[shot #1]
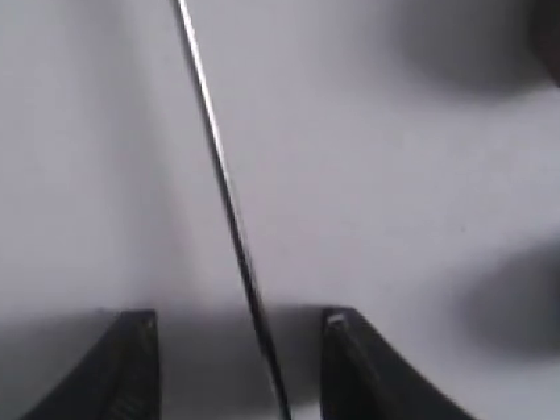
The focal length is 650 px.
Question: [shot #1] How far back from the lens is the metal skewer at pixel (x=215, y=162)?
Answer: 0.113 m

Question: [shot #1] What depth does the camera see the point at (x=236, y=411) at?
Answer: 0.131 m

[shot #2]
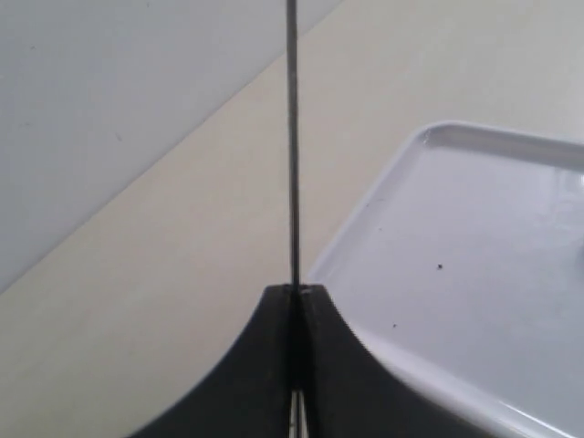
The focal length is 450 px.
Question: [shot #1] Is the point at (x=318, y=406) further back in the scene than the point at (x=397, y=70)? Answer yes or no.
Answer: Yes

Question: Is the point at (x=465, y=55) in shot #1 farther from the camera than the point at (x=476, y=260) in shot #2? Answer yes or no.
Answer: No

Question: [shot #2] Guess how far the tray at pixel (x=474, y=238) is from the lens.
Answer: 0.270 m

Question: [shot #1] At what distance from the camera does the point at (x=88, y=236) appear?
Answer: 0.116 m

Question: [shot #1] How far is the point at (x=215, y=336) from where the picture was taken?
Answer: 0.125 m

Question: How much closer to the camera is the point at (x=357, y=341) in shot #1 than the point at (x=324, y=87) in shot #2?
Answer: 0.345 m

